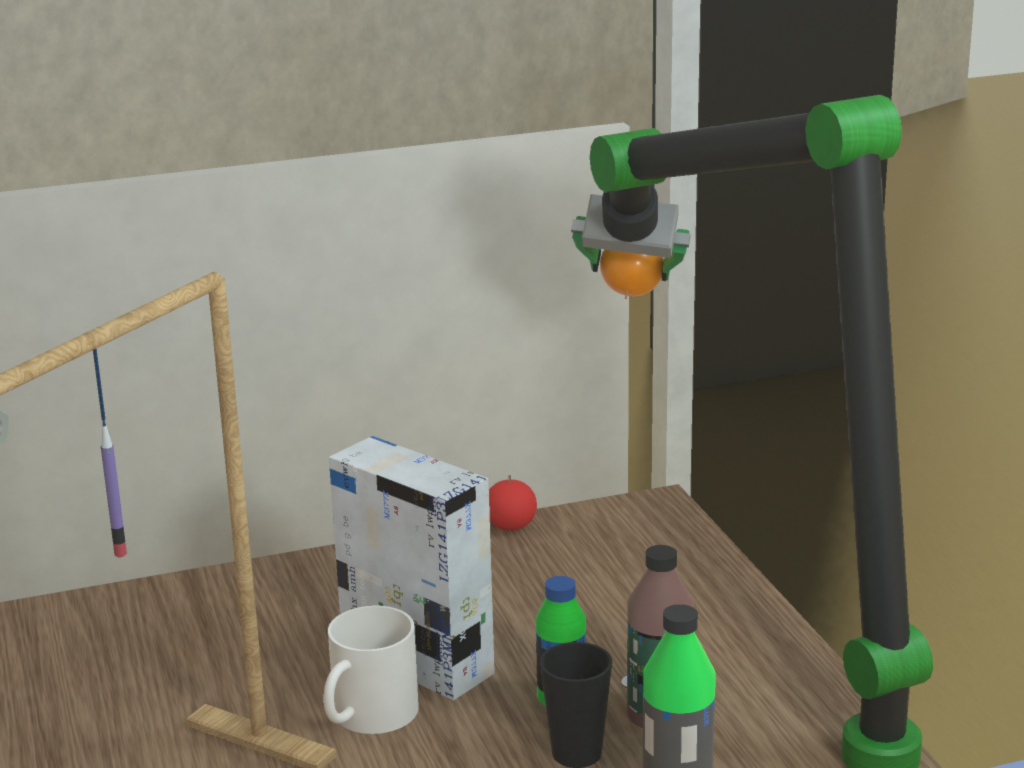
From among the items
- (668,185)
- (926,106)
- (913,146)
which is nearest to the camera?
(668,185)

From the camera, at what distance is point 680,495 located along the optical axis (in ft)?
7.115

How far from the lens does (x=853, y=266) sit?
4.982ft

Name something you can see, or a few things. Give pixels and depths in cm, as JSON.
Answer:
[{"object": "pen", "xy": [113, 493], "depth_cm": 144.9}, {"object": "cup", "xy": [576, 701], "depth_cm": 162.4}]

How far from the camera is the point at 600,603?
6.356 ft

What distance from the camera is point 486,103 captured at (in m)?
5.145

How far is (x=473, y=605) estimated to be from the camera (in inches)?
69.12

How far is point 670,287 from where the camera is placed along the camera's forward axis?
128.01 inches

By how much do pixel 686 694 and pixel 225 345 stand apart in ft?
1.647

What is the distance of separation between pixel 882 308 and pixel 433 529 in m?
0.481

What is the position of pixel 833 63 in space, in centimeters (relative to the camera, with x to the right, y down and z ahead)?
(73.8, -73.6, 404.6)

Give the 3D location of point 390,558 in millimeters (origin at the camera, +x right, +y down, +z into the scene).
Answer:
(-122, 175, 1762)

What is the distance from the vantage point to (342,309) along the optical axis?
218.2 cm

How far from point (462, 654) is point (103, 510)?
2.072 feet

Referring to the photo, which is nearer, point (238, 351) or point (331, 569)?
point (331, 569)

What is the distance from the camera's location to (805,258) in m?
4.221

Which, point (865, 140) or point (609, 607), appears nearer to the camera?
point (865, 140)

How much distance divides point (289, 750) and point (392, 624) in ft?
0.541
